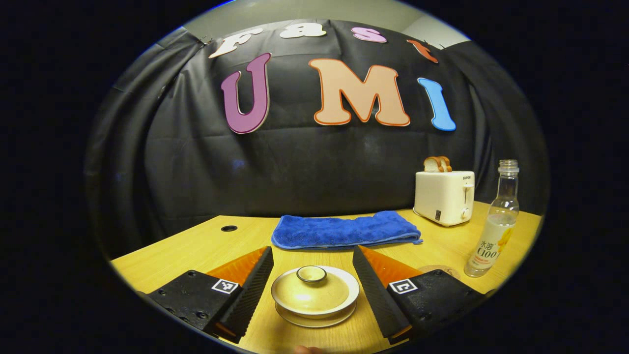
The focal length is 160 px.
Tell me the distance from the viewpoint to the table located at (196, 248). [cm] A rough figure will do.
25 cm, roughly.
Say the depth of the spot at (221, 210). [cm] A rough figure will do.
I'd say 54 cm.
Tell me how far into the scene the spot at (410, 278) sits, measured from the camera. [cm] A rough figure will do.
It's roughly 7 cm from the lens.
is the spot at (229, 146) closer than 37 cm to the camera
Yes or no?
no
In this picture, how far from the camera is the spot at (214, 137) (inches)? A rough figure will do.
Around 19 in.
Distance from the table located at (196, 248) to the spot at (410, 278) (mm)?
Close to 393 mm.
